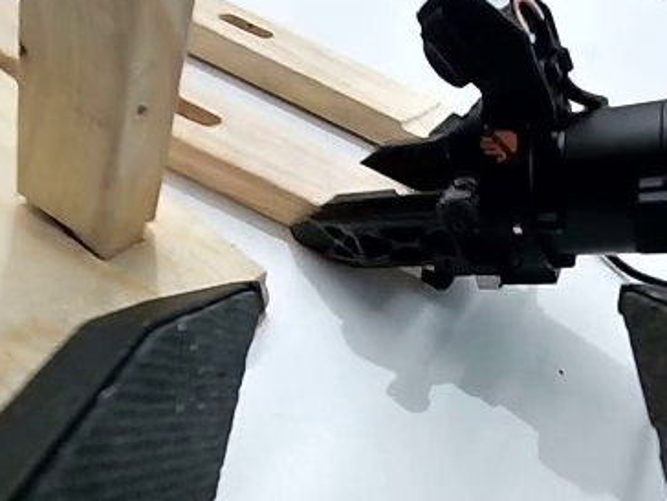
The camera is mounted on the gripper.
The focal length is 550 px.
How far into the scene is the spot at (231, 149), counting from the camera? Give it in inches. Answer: 9.0 inches.
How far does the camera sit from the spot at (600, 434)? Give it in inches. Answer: 7.1 inches.
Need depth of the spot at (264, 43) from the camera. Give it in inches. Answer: 11.7 inches.
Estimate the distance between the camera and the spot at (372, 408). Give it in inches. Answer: 7.0 inches.
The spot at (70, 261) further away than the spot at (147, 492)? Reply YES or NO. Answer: YES.
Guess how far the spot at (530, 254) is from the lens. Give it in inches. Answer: 6.8 inches.
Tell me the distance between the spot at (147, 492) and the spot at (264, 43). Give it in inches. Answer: 10.5 inches.
